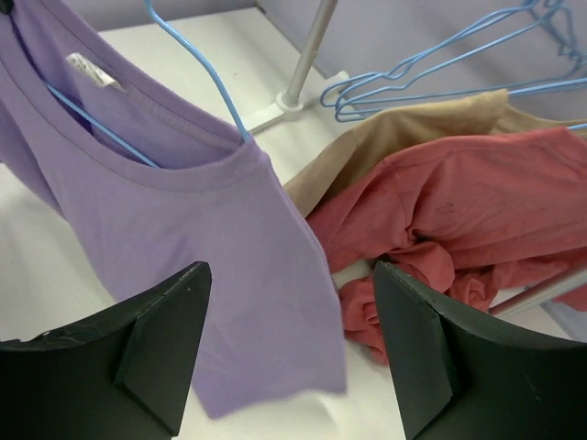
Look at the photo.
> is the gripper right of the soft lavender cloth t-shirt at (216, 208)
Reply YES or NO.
YES
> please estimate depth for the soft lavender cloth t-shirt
About 277 millimeters
